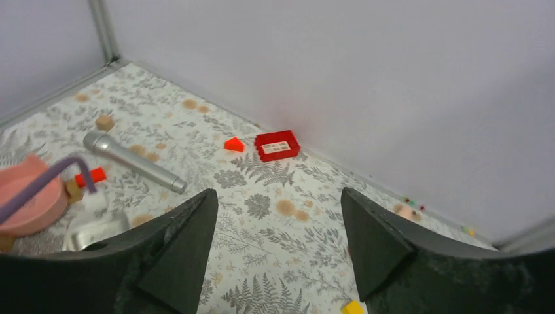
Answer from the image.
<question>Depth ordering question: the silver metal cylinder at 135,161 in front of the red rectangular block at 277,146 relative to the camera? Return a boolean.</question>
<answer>True</answer>
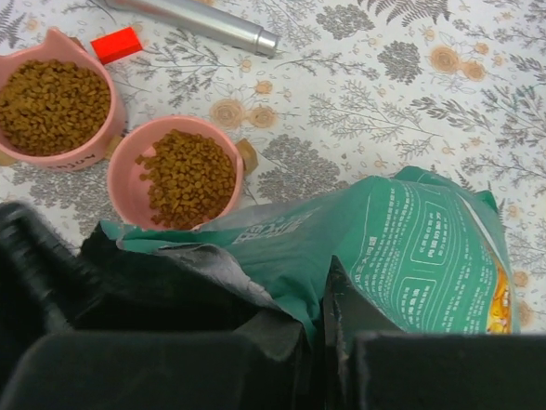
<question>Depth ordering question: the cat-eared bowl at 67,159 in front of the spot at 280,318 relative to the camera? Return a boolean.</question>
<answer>False</answer>
